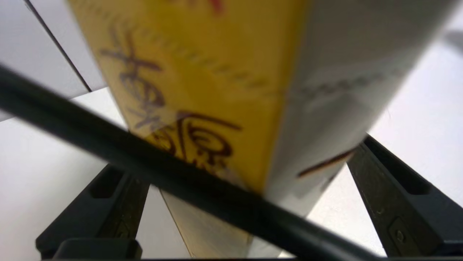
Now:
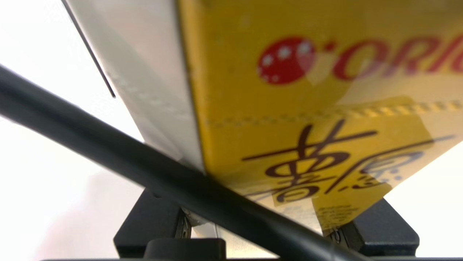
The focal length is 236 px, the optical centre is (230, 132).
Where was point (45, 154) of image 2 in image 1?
[16, 152]
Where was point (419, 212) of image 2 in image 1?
hidden
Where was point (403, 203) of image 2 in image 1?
hidden
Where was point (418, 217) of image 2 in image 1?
hidden
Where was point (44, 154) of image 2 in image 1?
[15, 152]
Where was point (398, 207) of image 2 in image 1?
hidden
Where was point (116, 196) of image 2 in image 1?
hidden
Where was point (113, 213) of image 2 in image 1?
hidden
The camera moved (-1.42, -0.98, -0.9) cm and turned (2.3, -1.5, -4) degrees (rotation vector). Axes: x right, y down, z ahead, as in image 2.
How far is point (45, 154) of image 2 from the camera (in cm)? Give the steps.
In image 1: (16, 152)
Lens distortion: small
Corrected for the turn = (16, 152) rotated by (-2.3, 1.5, 4) degrees = (25, 147)
Parallax in x = 25 − 45 = -20 px
Pixels from centre = 25 − 230 = -205 px
Depth = (focal length × move right − pixels from centre × move ahead) ÷ parallax = (236 × (-1.42) − (-205) × (-0.9)) ÷ (-20) = (-335.12 − 184.5) ÷ (-20) = -519.62 ÷ (-20) = 26.0 cm
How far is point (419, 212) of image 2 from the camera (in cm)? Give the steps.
In image 1: hidden, so can't triangulate
Estimated depth ≈ 23.4 cm
